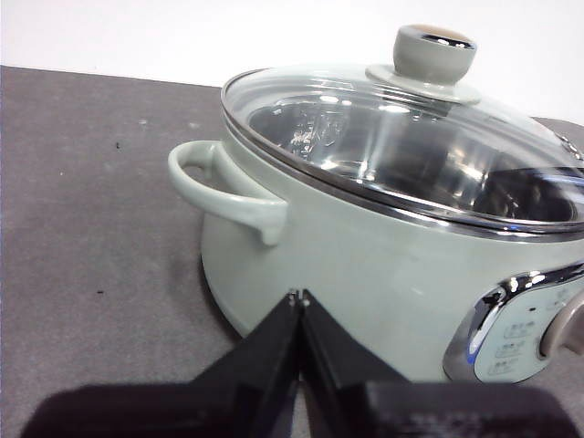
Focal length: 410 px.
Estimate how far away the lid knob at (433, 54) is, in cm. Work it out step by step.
True size: about 4.4 cm
Edge pixels: (394, 46), (470, 63)
Apparent size = sqrt((470 - 394)^2 + (63 - 46)^2) = 78 px
Depth = focal length * true size / apparent size = 410 * 4.4 / 78 = 23.1 cm
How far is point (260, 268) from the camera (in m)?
0.23
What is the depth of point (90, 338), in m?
0.26
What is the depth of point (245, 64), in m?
0.74
